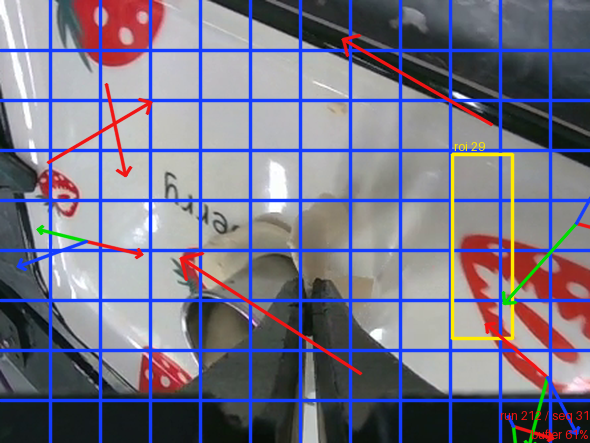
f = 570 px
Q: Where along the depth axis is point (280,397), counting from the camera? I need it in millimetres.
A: 75
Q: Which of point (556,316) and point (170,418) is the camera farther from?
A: point (556,316)
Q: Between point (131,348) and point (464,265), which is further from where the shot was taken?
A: point (131,348)
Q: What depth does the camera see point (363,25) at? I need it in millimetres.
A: 166
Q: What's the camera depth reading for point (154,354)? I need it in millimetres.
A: 347
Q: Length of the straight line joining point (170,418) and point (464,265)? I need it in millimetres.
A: 151
